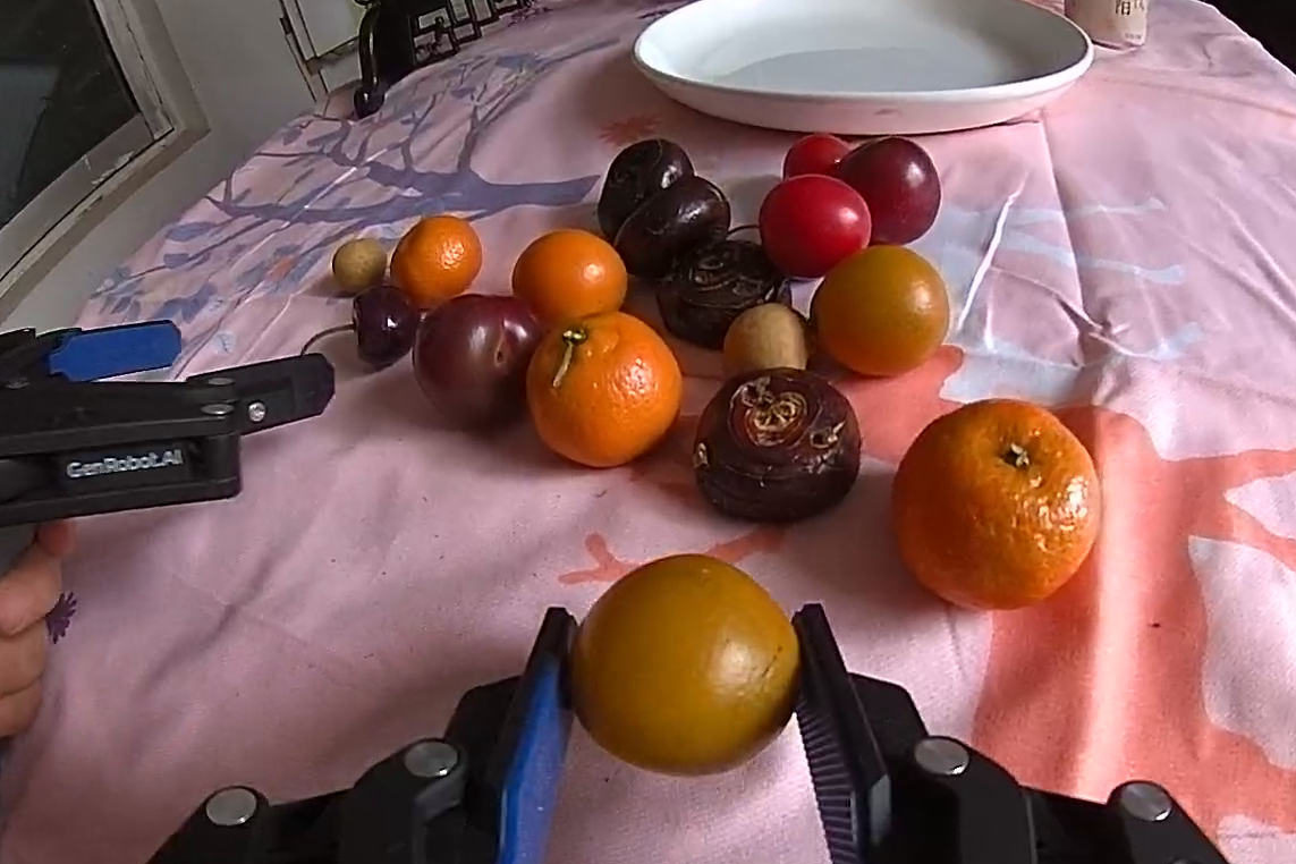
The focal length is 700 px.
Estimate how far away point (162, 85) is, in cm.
97.9
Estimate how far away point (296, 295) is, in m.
0.295
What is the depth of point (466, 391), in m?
0.190
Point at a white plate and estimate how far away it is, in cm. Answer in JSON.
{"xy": [846, 54], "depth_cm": 36.8}
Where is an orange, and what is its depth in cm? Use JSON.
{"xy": [997, 490], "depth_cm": 12.3}
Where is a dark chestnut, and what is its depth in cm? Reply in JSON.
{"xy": [777, 449], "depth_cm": 15.8}
